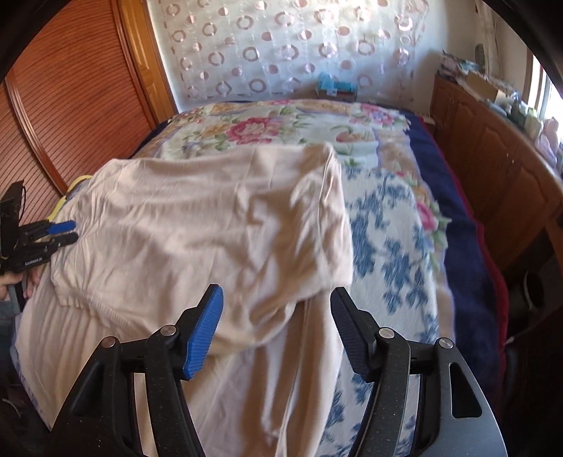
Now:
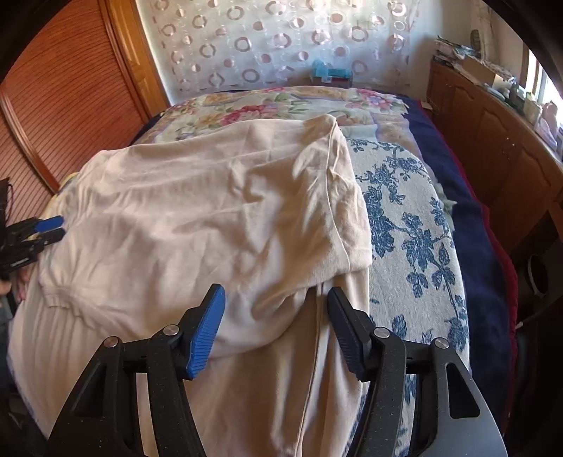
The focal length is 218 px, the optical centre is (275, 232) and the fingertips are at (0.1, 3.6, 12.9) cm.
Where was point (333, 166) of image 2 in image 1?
[325, 196]
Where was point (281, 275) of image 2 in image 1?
[275, 289]
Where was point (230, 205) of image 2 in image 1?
[235, 226]
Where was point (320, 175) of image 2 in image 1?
[314, 204]
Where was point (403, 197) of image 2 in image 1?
[387, 224]
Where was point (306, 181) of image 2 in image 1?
[301, 209]
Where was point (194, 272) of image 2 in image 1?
[203, 284]
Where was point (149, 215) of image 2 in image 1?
[162, 230]
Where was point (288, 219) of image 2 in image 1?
[284, 242]
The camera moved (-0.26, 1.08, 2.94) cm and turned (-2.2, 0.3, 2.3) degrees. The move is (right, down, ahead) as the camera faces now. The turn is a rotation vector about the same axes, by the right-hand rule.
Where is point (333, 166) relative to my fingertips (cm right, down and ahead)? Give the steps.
Same point in image 1: (325, 196)
Lens distortion: too large to triangulate
Depth by eye ≈ 16.7 cm
Right of the camera ≈ 4.7 cm
Down from the camera ≈ -5.4 cm
Offset = (right, down, depth) − fingertips = (4.7, -5.4, 16.7) − (0.1, 3.6, 12.9) = (4.6, -9.0, 3.8) cm
Would the fingertips close on that exact spot? no
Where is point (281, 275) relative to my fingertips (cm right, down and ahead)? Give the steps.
Same point in image 1: (275, 289)
Lens distortion: small
With the camera's turn undone = (275, 289) rotated by (2.2, -0.3, -2.3) degrees = (276, 280)
Disparity in x = 276 − 281 = -5 px, too small to triangulate
Depth by eye ≈ 12.8 cm
Right of the camera = (x − centre x) × depth / focal length = (281 − 275) × 12.8 / 218 = 0.4 cm
Down from the camera = (y − centre y) × depth / focal length = (275 − 232) × 12.8 / 218 = 2.5 cm
Offset = (right, down, depth) − fingertips = (0.4, 2.5, 12.8) − (0.1, 3.6, 12.9) = (0.3, -1.1, -0.1) cm
Would the fingertips close on that exact spot? maybe
